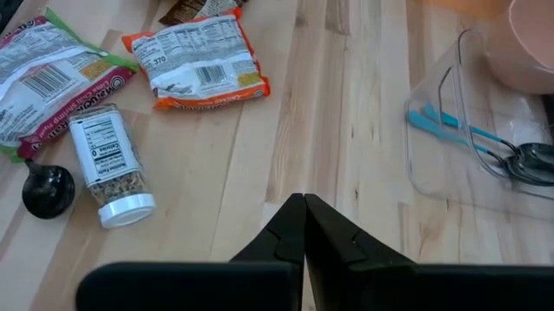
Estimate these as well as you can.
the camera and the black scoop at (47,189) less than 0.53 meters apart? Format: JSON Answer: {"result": true}
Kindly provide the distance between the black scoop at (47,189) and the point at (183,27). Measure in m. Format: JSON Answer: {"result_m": 0.211}
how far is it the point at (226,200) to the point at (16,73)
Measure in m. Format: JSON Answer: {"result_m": 0.219}
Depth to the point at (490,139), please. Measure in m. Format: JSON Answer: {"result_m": 0.384}
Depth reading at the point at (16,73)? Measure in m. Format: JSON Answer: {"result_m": 0.249}
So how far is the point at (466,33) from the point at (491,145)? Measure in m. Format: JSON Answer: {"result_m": 0.203}
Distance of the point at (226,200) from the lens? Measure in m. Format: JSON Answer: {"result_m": 0.292}
